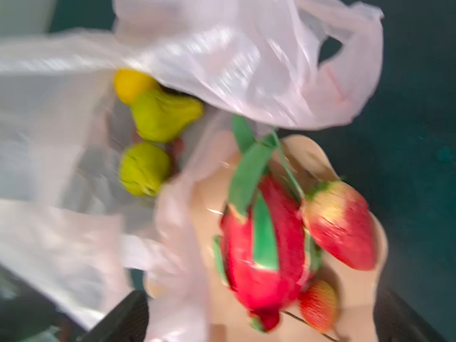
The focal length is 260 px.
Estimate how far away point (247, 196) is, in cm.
21.6
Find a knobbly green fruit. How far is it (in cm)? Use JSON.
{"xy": [144, 170], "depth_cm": 32.2}
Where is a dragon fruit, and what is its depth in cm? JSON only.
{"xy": [263, 249], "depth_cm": 21.1}
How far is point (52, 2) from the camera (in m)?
0.561
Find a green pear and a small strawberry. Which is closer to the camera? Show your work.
Green pear: at (165, 116), depth ~ 33.1 cm
Small strawberry: at (318, 305), depth ~ 23.6 cm
Comparison: 23.6 < 33.1
Closer: small strawberry
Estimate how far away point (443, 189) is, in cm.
25.6
